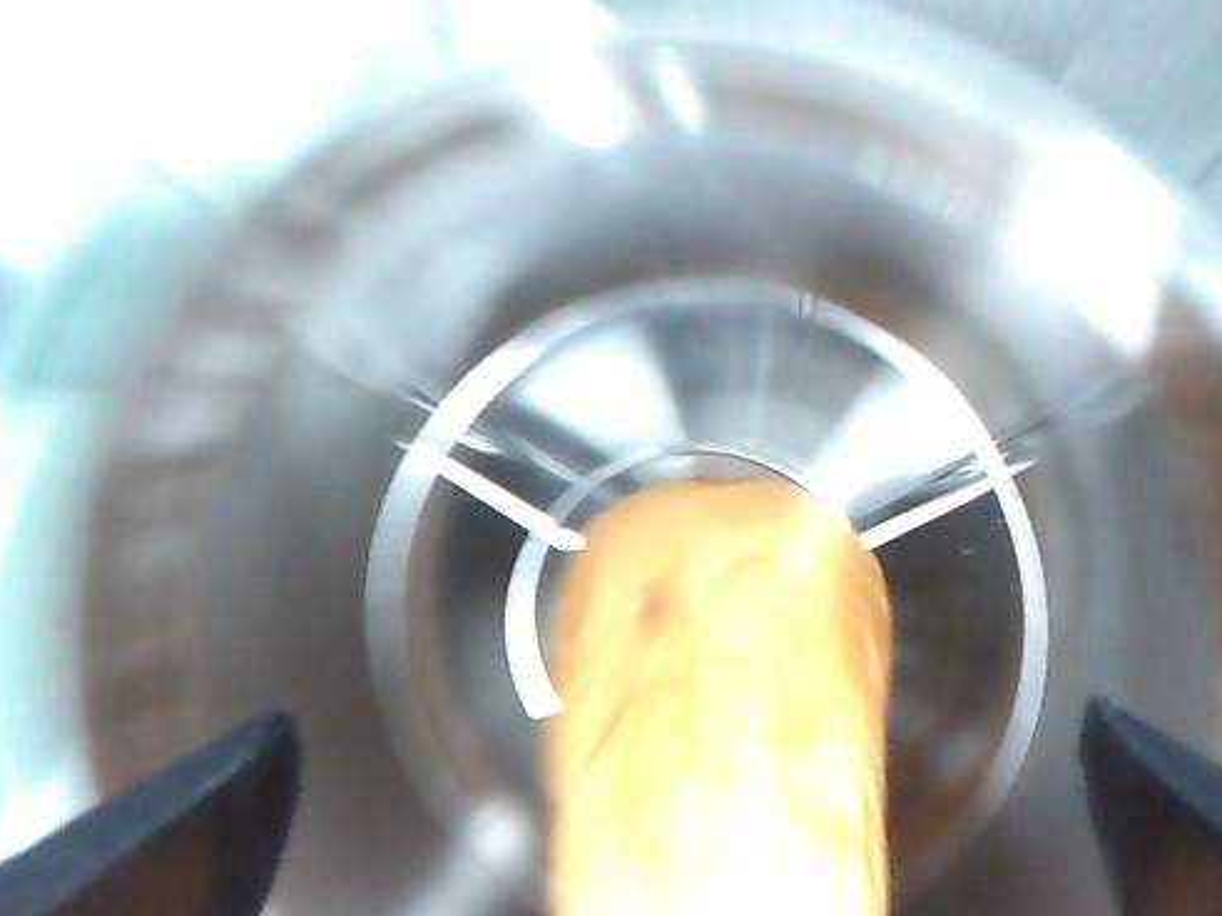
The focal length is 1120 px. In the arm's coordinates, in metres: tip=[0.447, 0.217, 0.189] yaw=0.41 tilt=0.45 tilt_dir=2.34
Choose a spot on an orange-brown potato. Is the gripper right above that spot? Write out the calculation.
Orange-brown potato: at (720, 780)
Where the gripper would land: (713, 725)
Error right in the image ≈ 0.001 m
Error up in the image ≈ -0.006 m
Image right, in the arm's axes = (cos(yaw), sin(yaw)) = (cos(0.41), sin(0.41)) = (0.917, 0.399)
Image up, in the arm's axes = (-sin(yaw), cos(yaw)) = (-0.399, 0.917)
Move = error right × image right + error up × image up = 0.001 × (0.917, 0.399) + (-0.006) × (-0.399, 0.917) = (0.003, -0.005) m
Goal = tip + move = (0.447, 0.217) + (0.003, -0.005) = (0.450, 0.212) m
Length of the move = √(0.003² + (-0.005)²) = 0.006 m
Lined up (within 0.02 m)? 0.006 < 0.02, so yes
